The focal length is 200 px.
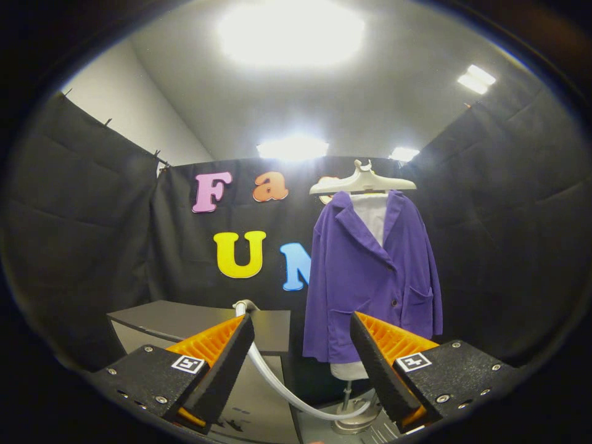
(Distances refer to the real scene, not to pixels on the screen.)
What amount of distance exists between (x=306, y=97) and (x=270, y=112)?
0.553 meters

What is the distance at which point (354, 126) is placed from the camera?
2.671 meters

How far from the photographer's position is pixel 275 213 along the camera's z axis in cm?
121.6

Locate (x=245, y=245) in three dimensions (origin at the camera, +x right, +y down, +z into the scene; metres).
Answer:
(-0.295, 0.152, 1.138)

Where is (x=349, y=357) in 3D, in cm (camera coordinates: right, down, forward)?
(15.4, 45.2, 44.8)

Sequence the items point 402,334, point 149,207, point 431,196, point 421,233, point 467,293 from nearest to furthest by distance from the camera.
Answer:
point 402,334 → point 421,233 → point 467,293 → point 431,196 → point 149,207

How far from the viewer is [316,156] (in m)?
1.391

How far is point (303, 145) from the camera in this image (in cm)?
323.2

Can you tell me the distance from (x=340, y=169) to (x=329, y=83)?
1.526 meters

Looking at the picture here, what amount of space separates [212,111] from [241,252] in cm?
231.1

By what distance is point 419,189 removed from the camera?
1144 mm

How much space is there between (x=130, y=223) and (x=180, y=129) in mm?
1919

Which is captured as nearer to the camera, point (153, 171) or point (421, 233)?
point (421, 233)

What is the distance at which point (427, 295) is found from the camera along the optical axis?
45.9 cm

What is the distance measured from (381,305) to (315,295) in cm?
19.4

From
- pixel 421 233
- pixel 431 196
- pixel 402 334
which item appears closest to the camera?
pixel 402 334

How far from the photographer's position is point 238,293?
40.76 inches

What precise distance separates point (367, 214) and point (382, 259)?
166mm

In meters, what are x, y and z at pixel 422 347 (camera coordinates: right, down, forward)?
(0.069, 0.078, 0.072)

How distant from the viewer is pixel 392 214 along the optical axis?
0.564 m

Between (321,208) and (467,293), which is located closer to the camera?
(467,293)

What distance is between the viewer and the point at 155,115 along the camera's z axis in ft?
4.958

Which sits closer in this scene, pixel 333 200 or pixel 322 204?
pixel 333 200
